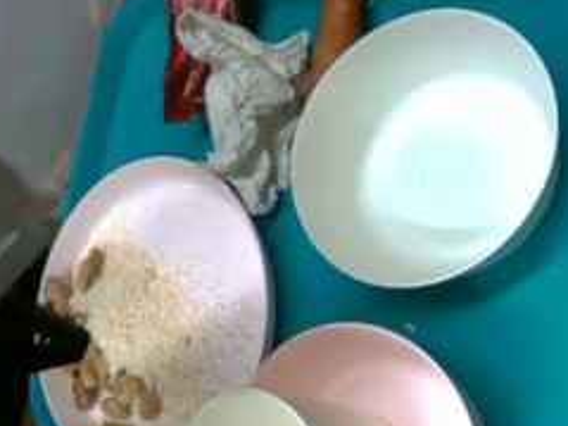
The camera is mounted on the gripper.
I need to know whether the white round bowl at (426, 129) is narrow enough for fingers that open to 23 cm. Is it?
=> Yes.
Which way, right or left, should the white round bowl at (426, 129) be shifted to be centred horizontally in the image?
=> Left.
